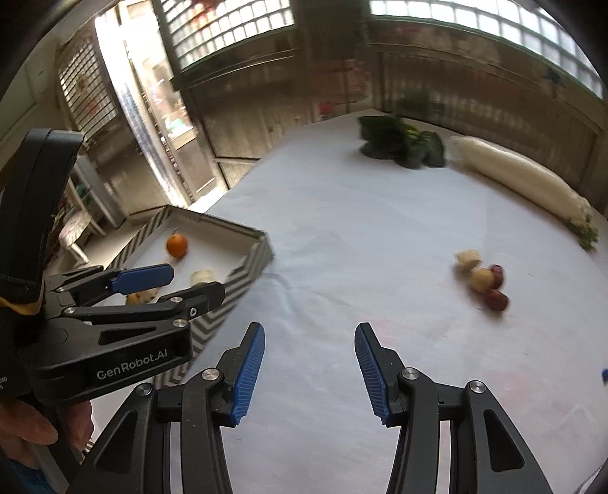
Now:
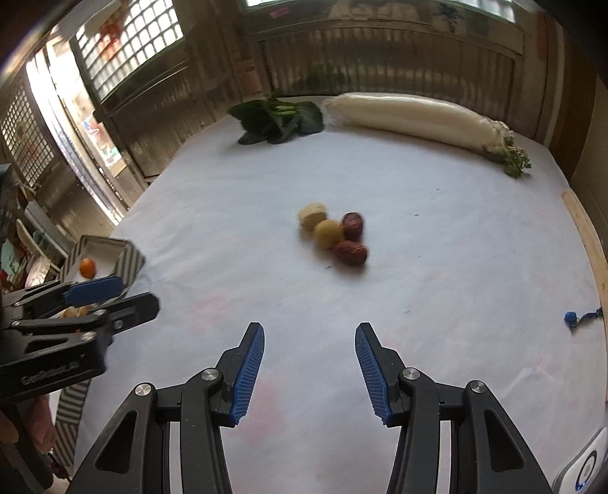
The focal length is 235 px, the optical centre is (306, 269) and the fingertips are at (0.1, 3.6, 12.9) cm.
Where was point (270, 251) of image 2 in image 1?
[432, 284]
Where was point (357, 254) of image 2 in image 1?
[503, 303]
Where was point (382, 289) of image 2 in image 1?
[512, 333]
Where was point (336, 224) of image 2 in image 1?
[489, 273]
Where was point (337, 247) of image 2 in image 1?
[491, 294]
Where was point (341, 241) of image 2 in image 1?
[492, 289]
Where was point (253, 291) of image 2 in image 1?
[421, 321]
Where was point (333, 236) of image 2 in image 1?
[487, 283]
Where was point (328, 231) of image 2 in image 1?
[485, 278]
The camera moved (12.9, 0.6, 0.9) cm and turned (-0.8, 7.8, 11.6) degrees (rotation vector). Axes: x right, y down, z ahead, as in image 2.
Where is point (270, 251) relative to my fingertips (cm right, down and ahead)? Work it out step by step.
In image 1: (432, 284)
Lens distortion: too large to triangulate
Estimated depth ~ 21.5 cm
Right of the camera = (x - centre x) * depth / focal length = (270 - 306) * 21.5 / 235 = -3.3 cm
Down from the camera = (y - centre y) * depth / focal length = (251 - 269) * 21.5 / 235 = -1.6 cm
From the fingertips = (right, down, depth) - fingertips = (-3.3, -1.6, 21.5) - (0.1, 3.6, 12.9) = (-3.4, -5.2, 8.6) cm
Would the fingertips close on that exact spot? no
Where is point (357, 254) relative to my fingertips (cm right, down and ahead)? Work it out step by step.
In image 1: (503, 303)
Lens distortion: too large to triangulate
Estimated depth ~ 17.9 cm
Right of the camera = (x - centre x) * depth / focal length = (357 - 306) * 17.9 / 235 = 3.9 cm
Down from the camera = (y - centre y) * depth / focal length = (254 - 269) * 17.9 / 235 = -1.1 cm
From the fingertips = (right, down, depth) - fingertips = (3.9, -1.1, 17.9) - (0.1, 3.6, 12.9) = (3.8, -4.7, 5.0) cm
Would the fingertips close on that exact spot? no
